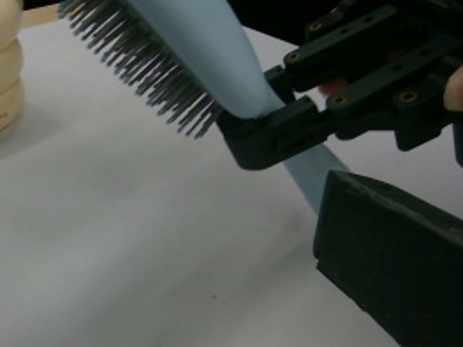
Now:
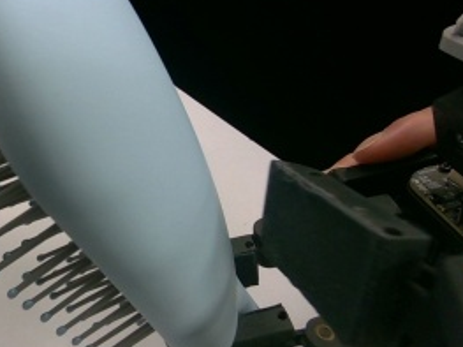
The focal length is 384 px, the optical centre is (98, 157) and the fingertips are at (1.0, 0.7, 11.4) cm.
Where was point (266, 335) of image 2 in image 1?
[297, 115]
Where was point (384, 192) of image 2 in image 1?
[385, 3]
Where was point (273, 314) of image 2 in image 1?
[300, 101]
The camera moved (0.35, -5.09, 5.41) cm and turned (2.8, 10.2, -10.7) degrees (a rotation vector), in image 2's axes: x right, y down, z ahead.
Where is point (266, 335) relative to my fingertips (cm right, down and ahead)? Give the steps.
Same point in image 1: (297, 115)
Lens distortion: small
With the camera's turn undone = (297, 115) rotated by (-2.8, -10.2, 10.7) degrees = (219, 165)
Disparity in y = 165 - 335 = -170 px
Pixels from centre = 165 - 157 = 8 px
Depth = (focal length * move down - pixels from centre * move ahead) / disparity = (384 * (-5.09) - 8 * 5.41) / (-170) = (-1954.56 - 43.28) / (-170) = -1997.84 / (-170) = 11.8 cm
Right of the camera = (x - centre x) * depth / focal length = (266 - 98) * 11.8 / 384 = 5.2 cm
Down from the camera = (y - centre y) * depth / focal length = (335 - 157) * 11.8 / 384 = 5.5 cm
Offset = (right, down, depth) - fingertips = (5.2, 5.5, 11.8) - (1.0, 0.7, 11.4) = (4.2, 4.8, 0.4) cm
If I closed now, would that point be between the fingertips? no
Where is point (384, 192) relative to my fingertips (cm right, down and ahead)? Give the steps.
Same point in image 1: (385, 3)
Lens distortion: small
With the camera's turn undone = (385, 3) rotated by (-2.8, -10.2, 10.7) degrees = (305, 83)
Disparity in y = 83 - 192 = -109 px
Pixels from centre = 83 - 157 = -74 px
Depth = (focal length * move down - pixels from centre * move ahead) / disparity = (384 * (-5.09) - (-74) * 5.41) / (-109) = (-1954.56 - (-400.34)) / (-109) = -1554.22 / (-109) = 14.3 cm
Right of the camera = (x - centre x) * depth / focal length = (384 - 98) * 14.3 / 384 = 10.7 cm
Down from the camera = (y - centre y) * depth / focal length = (192 - 157) * 14.3 / 384 = 1.3 cm
Offset = (right, down, depth) - fingertips = (10.7, 1.3, 14.3) - (1.0, 0.7, 11.4) = (9.7, 0.6, 2.9) cm
If I closed now, would that point be between the fingertips? no
